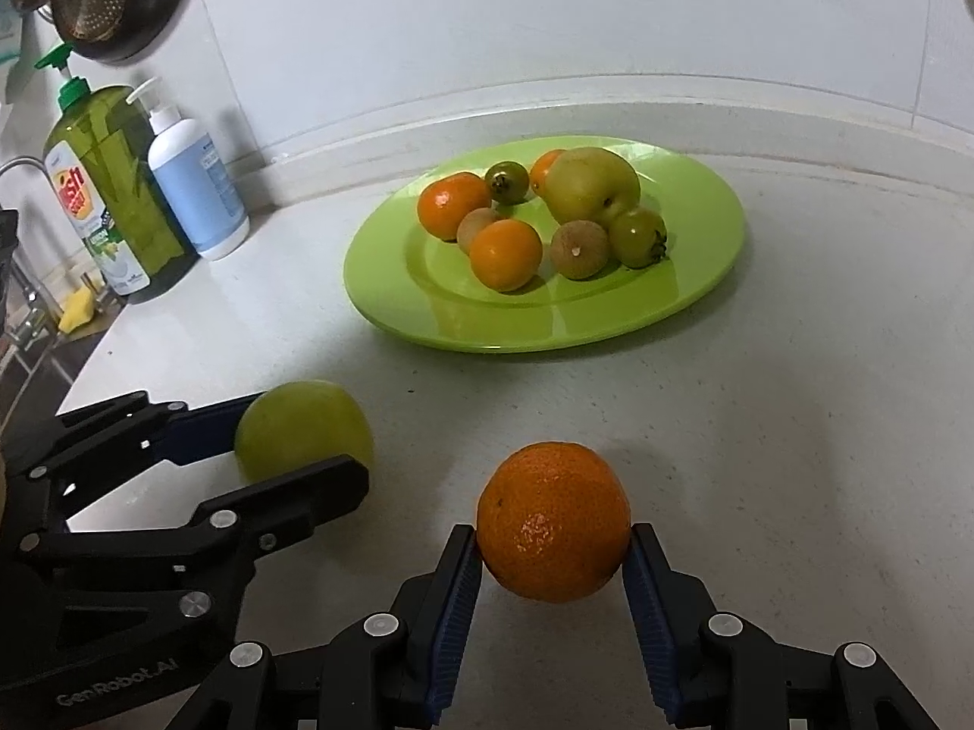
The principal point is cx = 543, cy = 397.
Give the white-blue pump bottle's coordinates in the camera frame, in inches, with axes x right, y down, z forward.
(-11.7, -7.4, 10.7)
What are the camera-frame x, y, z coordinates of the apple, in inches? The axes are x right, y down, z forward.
(-3.0, 0.2, 5.1)
